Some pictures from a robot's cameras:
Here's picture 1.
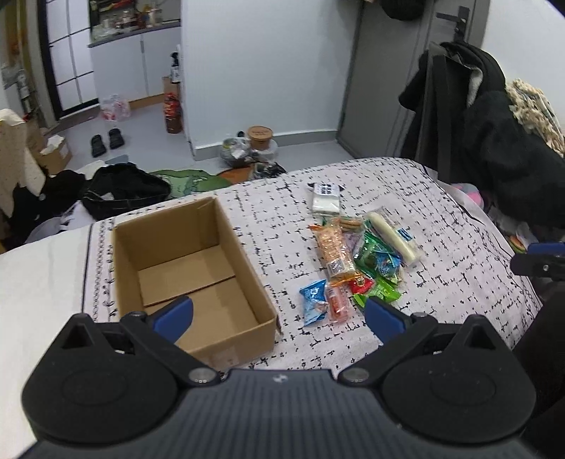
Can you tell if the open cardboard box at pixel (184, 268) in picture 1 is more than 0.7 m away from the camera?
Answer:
Nope
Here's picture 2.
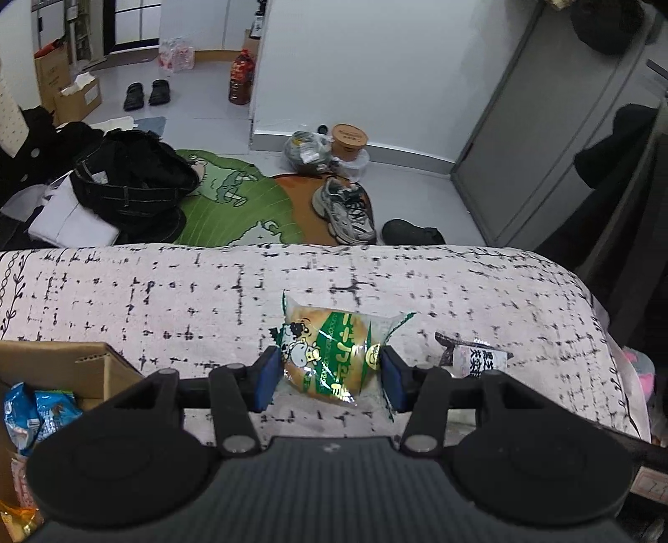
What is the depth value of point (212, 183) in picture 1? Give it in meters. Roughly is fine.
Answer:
1.26 m
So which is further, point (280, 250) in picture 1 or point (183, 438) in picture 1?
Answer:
Point (280, 250) in picture 1
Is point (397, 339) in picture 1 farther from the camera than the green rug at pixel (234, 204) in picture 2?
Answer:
Nope
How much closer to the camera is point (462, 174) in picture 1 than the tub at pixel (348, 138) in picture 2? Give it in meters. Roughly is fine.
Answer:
0.52 m
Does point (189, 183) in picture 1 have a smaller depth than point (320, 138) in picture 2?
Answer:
Nope
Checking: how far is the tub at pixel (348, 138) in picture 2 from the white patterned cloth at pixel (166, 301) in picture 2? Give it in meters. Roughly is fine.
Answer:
0.98 m
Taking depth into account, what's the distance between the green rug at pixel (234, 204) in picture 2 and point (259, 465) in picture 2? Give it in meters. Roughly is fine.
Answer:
0.97 m
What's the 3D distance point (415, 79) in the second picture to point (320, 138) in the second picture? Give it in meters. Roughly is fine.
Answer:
0.45 m
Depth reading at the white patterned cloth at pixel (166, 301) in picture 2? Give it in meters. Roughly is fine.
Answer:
0.24 m
